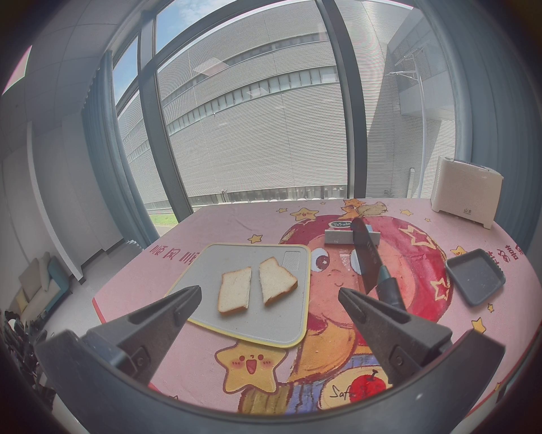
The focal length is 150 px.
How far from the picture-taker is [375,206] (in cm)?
39.8

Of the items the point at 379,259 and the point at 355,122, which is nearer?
the point at 379,259

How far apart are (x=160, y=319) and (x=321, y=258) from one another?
0.865 feet

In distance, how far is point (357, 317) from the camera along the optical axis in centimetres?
7.1

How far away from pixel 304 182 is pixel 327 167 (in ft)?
0.578

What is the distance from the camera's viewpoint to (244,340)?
153mm

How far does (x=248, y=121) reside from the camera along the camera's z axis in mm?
832

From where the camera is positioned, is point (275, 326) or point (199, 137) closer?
point (275, 326)

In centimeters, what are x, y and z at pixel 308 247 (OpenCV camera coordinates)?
(8.0, 6.3, 30.3)

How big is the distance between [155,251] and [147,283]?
15.2cm

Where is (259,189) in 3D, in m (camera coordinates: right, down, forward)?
(-0.080, -0.204, 1.050)

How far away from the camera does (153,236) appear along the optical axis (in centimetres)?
150.8

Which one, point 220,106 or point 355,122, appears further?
point 220,106

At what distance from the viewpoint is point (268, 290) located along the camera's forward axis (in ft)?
0.679

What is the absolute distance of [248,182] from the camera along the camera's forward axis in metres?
1.050

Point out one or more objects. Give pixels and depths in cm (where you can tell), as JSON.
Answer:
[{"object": "white toaster", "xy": [467, 190]}, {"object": "dark square plate", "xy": [476, 276]}, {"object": "black knife", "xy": [370, 257], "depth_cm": 18.6}, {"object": "small holder", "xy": [342, 234], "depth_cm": 28.0}]

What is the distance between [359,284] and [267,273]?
0.491ft

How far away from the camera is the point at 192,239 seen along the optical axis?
16.28 inches
